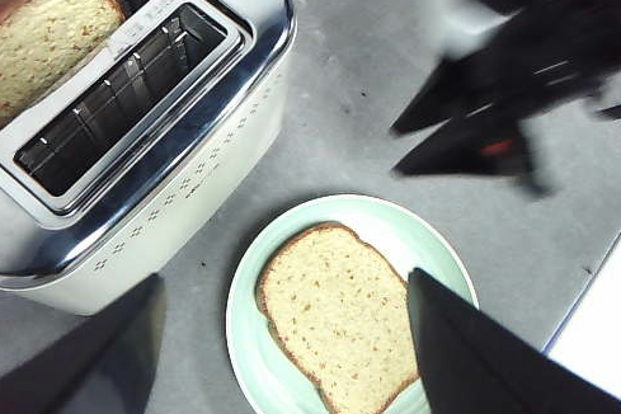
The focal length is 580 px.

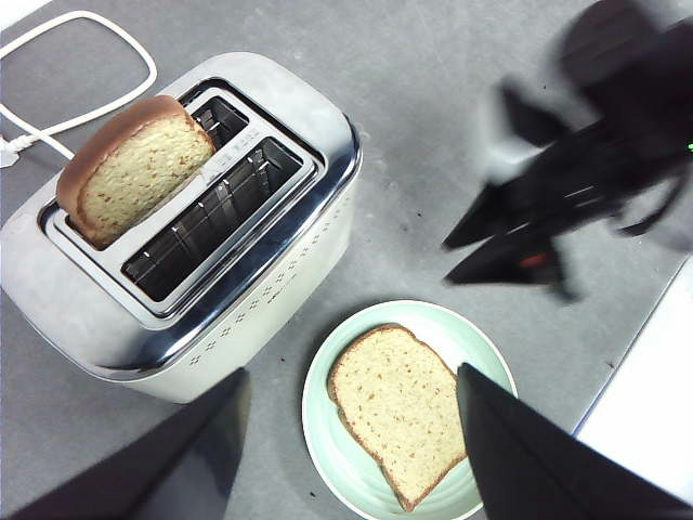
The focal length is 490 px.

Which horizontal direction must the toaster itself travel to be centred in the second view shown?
Right
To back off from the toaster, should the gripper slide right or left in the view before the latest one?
Right
